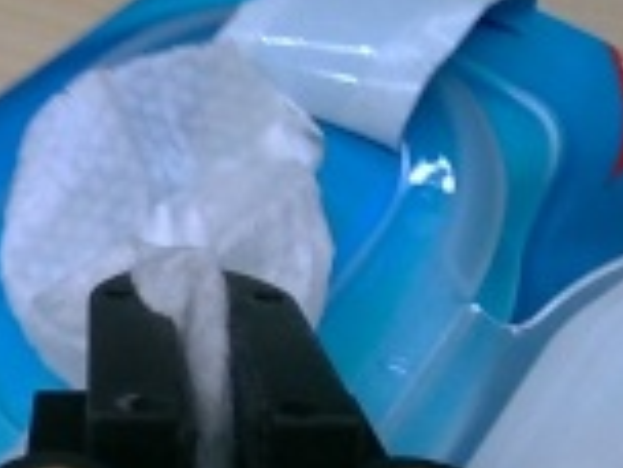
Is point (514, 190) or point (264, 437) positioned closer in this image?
point (264, 437)

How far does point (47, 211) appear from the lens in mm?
117

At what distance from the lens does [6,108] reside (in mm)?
159

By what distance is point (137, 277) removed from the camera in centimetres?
9.9

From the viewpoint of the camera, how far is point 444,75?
0.16m

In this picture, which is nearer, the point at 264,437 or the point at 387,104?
the point at 264,437

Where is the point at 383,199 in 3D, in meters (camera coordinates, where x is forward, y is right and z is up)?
(0.157, 0.011, 0.006)

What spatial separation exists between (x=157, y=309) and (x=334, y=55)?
73mm

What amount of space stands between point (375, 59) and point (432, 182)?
23 millimetres

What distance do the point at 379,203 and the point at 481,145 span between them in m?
0.02

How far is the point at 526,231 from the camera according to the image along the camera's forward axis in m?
0.16

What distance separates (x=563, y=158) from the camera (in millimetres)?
168

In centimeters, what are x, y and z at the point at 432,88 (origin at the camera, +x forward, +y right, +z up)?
(16.2, 1.9, 2.5)

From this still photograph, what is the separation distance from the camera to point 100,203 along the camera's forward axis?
0.12 meters

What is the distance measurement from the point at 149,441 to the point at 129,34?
111mm

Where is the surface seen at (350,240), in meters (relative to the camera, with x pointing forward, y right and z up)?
(0.152, 0.006, -0.001)

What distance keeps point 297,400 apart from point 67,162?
0.06 m

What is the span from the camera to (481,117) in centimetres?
16.3

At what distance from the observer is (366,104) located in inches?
6.06
